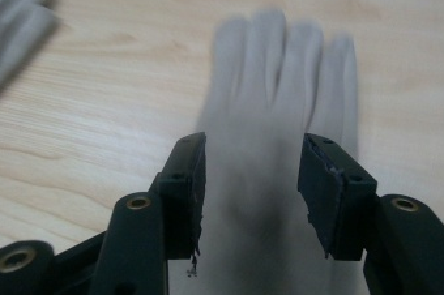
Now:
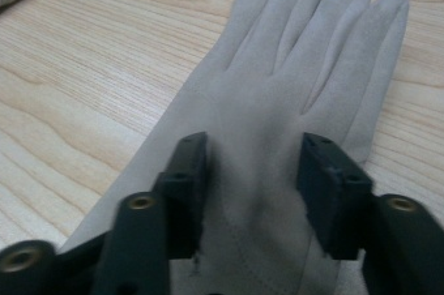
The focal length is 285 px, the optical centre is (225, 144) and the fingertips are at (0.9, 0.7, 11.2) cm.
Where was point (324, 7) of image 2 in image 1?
[292, 48]
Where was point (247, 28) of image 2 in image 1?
[233, 71]
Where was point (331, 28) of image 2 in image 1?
[302, 63]
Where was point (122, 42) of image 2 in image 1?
[123, 103]
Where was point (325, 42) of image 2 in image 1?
[302, 76]
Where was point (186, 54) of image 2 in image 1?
[185, 104]
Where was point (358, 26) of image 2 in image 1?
[324, 62]
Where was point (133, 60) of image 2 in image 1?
[140, 118]
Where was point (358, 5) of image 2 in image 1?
[316, 43]
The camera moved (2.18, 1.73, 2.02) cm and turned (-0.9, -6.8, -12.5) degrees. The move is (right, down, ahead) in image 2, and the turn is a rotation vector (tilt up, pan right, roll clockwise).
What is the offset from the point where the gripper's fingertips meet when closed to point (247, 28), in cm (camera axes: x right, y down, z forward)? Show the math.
Same point in image 1: (233, 71)
Lens distortion: small
With the camera's turn undone = (233, 71) rotated by (0.9, 6.8, 12.5) degrees = (283, 72)
Shift in y = 72 - 28 = 44 px
Pixels from centre = 72 - 144 = -72 px
Depth = (focal length * move down - pixels from centre * move ahead) / shift = (285 * 1.73 - (-72) * 2.02) / 44 = (493.05 - (-145.44)) / 44 = 638.49 / 44 = 14.5 cm
Right of the camera = (x - centre x) * depth / focal length = (247 - 225) * 14.5 / 285 = 1.1 cm
Down from the camera = (y - centre y) * depth / focal length = (28 - 144) * 14.5 / 285 = -5.9 cm
Offset = (right, down, depth) - fingertips = (1.1, -5.9, 14.5) - (0.9, 0.7, 11.2) = (0.2, -6.6, 3.3) cm
Between the fingers? no
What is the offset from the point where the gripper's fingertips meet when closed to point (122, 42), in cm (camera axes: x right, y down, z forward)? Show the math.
Same point in image 1: (123, 103)
Lens distortion: small
With the camera's turn undone = (123, 103) rotated by (0.9, 6.8, 12.5) degrees = (171, 83)
Shift in x = 171 - 122 = 49 px
Pixels from centre = 171 - 225 = -54 px
Depth = (focal length * move right - pixels from centre * move ahead) / shift = (285 * 2.18 - (-54) * 2.02) / 49 = (621.3 - (-109.08)) / 49 = 730.38 / 49 = 14.9 cm
Right of the camera = (x - centre x) * depth / focal length = (122 - 225) * 14.9 / 285 = -5.4 cm
Down from the camera = (y - centre y) * depth / focal length = (42 - 144) * 14.9 / 285 = -5.3 cm
Offset = (right, down, depth) - fingertips = (-5.4, -5.3, 14.9) - (0.9, 0.7, 11.2) = (-6.3, -6.0, 3.7) cm
Between the fingers? no
